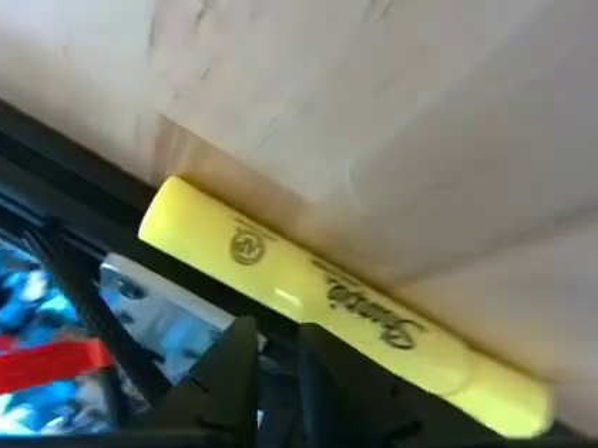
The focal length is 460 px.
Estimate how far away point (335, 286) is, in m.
0.113
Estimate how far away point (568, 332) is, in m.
0.101
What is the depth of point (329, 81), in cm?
7.1
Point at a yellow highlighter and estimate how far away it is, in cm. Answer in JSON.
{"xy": [192, 226], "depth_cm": 10.9}
